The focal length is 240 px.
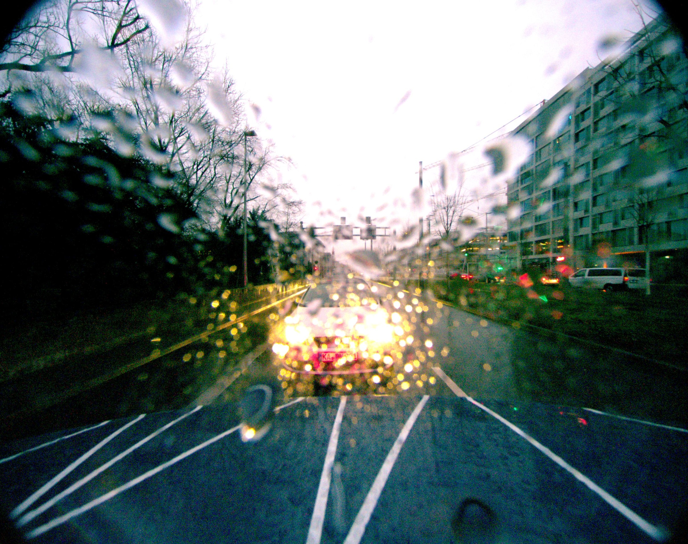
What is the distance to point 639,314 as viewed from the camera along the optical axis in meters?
7.86

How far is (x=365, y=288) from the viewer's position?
17.2 ft

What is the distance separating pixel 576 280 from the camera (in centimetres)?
1992

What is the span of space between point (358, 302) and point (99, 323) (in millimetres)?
4984

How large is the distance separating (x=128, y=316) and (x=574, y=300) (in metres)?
17.2

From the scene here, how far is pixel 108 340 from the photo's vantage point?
4.70 m

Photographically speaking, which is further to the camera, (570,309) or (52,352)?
(570,309)

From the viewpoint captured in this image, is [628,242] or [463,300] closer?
[463,300]

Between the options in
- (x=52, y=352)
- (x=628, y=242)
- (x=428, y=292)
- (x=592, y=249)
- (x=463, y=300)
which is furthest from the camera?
(x=592, y=249)

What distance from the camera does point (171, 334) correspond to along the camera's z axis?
20.9 feet

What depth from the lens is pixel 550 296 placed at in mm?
13388

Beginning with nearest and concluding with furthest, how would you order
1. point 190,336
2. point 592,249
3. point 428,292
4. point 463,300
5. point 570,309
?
point 190,336 < point 570,309 < point 463,300 < point 428,292 < point 592,249

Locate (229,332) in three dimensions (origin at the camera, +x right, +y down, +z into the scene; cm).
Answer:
(-354, 176, 742)

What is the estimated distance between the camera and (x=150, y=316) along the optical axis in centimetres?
572

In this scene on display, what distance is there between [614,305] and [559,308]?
9.36 feet

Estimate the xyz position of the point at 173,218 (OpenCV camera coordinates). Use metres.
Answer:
(-5.81, -1.90, 8.19)

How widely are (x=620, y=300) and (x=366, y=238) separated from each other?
21.3 meters

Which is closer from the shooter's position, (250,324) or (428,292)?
(250,324)

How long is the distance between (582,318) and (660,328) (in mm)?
1461

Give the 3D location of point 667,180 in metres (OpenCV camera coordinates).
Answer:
(37.98, -11.10, 28.45)

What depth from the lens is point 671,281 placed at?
29.6 meters

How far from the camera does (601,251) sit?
35588 mm

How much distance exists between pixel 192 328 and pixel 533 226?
64.0m
